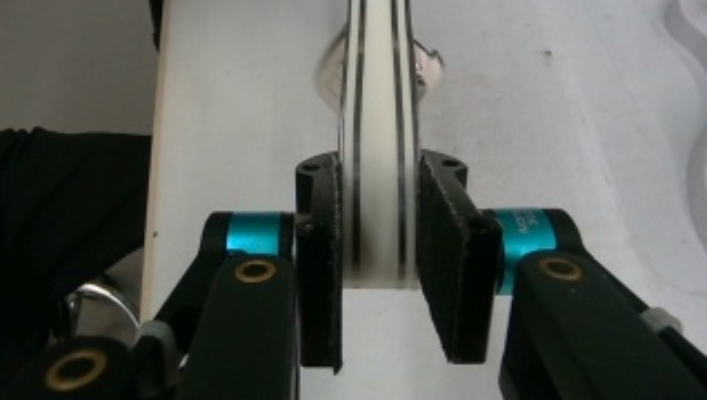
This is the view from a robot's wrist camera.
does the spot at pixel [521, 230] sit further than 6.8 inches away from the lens No
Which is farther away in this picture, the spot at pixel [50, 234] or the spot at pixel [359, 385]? The spot at pixel [50, 234]
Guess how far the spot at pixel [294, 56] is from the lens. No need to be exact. 13 inches
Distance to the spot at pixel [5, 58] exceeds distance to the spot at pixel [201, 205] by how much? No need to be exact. 32 inches
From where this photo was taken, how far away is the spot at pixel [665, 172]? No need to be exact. 11 inches
